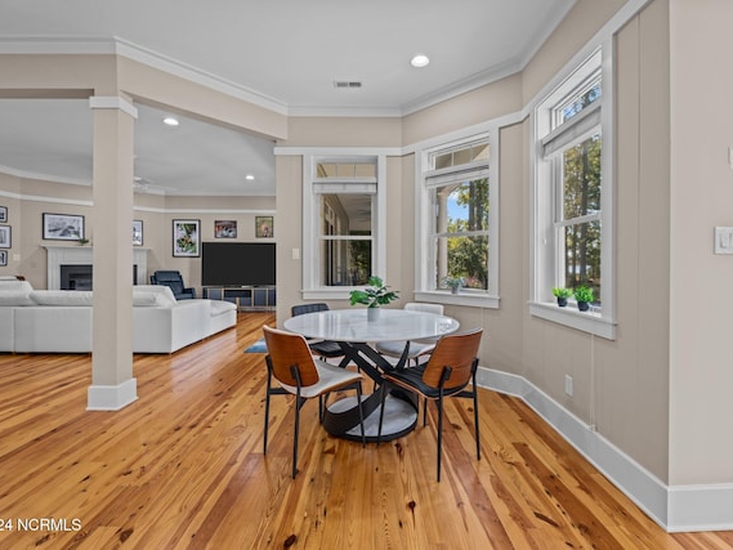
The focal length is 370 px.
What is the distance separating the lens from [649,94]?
165 cm

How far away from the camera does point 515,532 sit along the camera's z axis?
151 cm

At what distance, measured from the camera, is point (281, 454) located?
86.0 inches

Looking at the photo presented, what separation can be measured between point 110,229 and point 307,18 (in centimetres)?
214

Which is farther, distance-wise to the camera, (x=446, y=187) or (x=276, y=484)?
(x=446, y=187)

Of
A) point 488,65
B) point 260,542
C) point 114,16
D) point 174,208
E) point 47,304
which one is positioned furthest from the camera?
point 174,208

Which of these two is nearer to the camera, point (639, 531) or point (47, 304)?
point (639, 531)

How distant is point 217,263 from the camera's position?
27.9 feet

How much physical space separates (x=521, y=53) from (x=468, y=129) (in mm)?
701

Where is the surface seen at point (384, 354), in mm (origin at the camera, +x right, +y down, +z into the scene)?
(147, 634, 2921)

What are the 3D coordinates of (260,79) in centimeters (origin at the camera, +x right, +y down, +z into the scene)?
(-97, -182, 345)

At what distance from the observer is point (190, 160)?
20.2 ft

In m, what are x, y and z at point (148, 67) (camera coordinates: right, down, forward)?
(-1.77, -1.69, 3.06)

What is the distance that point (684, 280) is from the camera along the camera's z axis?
1.53 m

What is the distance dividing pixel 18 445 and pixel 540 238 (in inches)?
148

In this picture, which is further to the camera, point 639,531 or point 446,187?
point 446,187

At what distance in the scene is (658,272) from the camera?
1.60 m

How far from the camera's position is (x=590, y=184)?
231 cm

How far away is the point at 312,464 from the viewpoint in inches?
81.2

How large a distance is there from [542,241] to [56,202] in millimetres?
8895

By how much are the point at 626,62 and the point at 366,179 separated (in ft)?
8.45

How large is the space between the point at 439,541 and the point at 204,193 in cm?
882

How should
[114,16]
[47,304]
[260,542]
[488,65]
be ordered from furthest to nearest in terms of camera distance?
[47,304]
[488,65]
[114,16]
[260,542]
